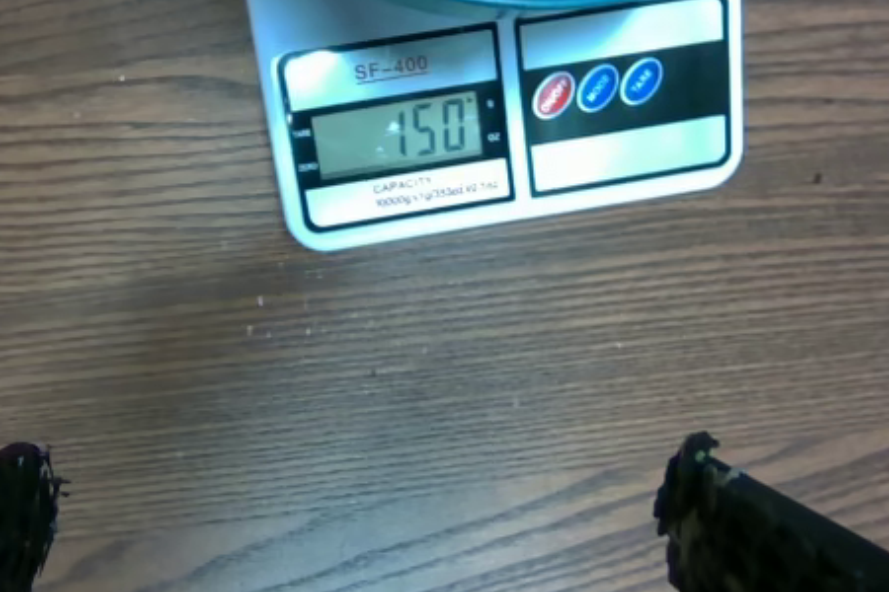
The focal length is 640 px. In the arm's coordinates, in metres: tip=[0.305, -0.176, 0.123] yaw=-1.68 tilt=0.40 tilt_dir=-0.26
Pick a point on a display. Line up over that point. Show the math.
Display: at (396, 133)
Going straight down, the gripper lands at: (341, 328)
Gap right in the image ≈ 0.016 m
Gap up in the image ≈ 0.066 m
Image right, in the arm's axes = (cos(yaw), sin(yaw)) = (cos(-1.68), sin(-1.68)) = (-0.109, -0.994)
Image up, in the arm's axes = (-sin(yaw), cos(yaw)) = (0.994, -0.109)
Move = gap right * image right + gap up * image up = 0.016 * (-0.109, -0.994) + 0.066 * (0.994, -0.109) = (0.064, -0.023) m
Target = tip + move = (0.305, -0.176) + (0.064, -0.023) = (0.369, -0.199) m
Length of the move = sqrt(0.064^2 + (-0.023)^2) = 0.068 m
Lined up already (within 0.02 m)? 0.068 >= 0.02, so no
